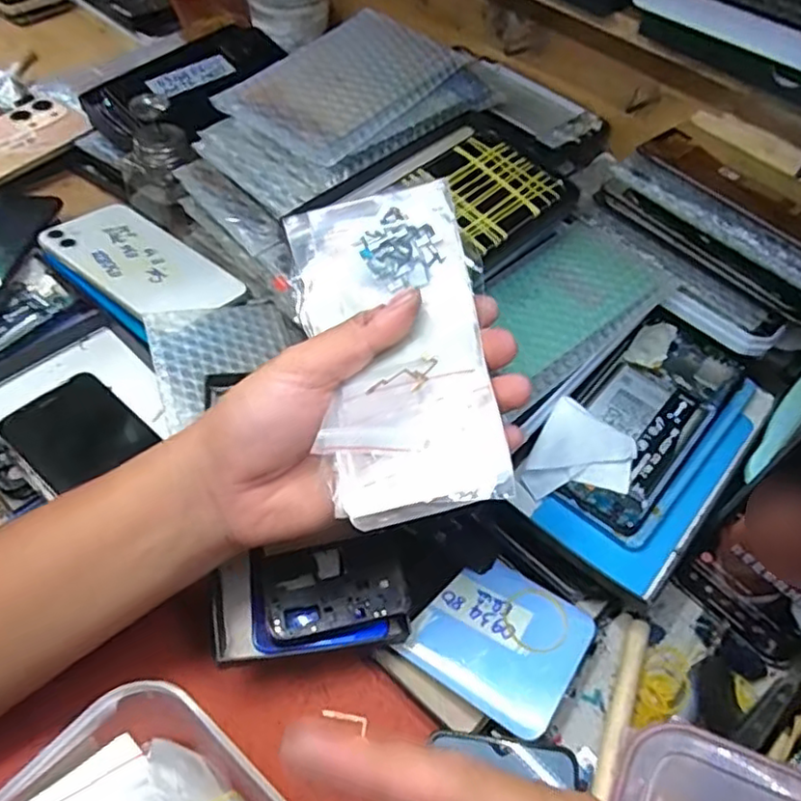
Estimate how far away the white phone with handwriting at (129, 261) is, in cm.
46.6
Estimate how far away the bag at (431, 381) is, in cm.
29.1
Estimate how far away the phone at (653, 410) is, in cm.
40.3
